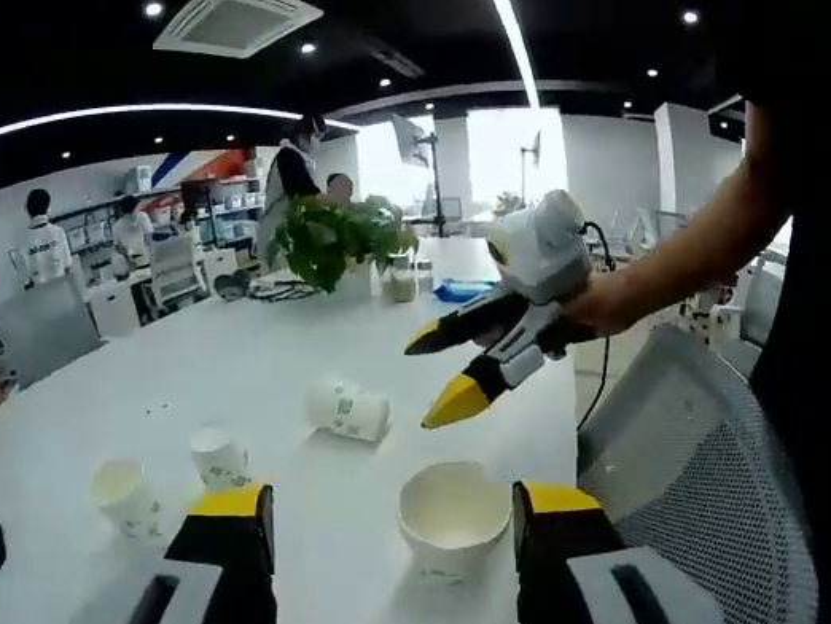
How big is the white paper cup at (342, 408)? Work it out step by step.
Actual size ≈ 10.2 cm
Endpoints: (306, 396), (387, 423)
Apparent size = √((387 − 306)² + (423 − 396)²) = 85 px
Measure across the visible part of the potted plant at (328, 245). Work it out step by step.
Actual size ≈ 38.7 cm
Endpoints: (273, 245), (416, 245)
Apparent size = 416 − 273 = 143 px
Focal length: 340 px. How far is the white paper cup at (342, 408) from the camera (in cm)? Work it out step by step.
Distance from the camera = focal length × actual size ÷ apparent size = 340 × 10.2 ÷ 85 = 40.8 cm
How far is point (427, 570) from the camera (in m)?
0.18
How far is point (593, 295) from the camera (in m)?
0.24
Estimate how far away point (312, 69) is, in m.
3.44
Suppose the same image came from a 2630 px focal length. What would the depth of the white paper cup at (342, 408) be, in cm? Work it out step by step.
Distance from the camera = focal length × actual size ÷ apparent size = 2630 × 10.2 ÷ 85 = 315.6 cm
